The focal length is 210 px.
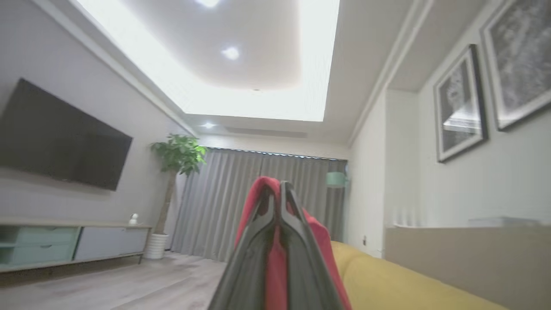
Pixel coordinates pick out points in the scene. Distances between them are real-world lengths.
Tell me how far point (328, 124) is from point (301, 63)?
118.6 cm

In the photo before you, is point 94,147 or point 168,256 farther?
point 168,256

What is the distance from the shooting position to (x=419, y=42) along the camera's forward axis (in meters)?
1.453

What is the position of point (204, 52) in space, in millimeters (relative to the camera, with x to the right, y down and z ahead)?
(-804, -1346, 2360)

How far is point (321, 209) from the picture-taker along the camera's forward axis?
363.6 cm

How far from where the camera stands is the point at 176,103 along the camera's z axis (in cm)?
320.6

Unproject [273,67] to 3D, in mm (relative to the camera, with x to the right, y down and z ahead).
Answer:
(-21, -1191, 2395)

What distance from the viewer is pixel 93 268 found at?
2.222m

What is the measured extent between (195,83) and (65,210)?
2.105 metres

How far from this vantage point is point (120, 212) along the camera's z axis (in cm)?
271.2

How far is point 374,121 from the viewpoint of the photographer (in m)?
2.278

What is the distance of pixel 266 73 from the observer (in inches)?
99.09

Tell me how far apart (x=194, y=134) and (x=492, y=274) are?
433.0 cm

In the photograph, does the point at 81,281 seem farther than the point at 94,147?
No

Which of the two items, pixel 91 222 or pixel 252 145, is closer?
pixel 91 222

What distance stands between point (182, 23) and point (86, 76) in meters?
1.200

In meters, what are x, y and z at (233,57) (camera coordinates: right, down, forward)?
(-0.467, -1.281, 2.348)

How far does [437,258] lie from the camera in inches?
37.54

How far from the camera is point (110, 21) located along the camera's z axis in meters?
2.093

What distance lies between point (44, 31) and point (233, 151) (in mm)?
2825

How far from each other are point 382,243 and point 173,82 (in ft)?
10.509

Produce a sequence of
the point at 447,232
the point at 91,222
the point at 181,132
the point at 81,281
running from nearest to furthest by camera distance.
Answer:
the point at 447,232, the point at 81,281, the point at 91,222, the point at 181,132

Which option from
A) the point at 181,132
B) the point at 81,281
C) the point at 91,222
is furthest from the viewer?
the point at 181,132
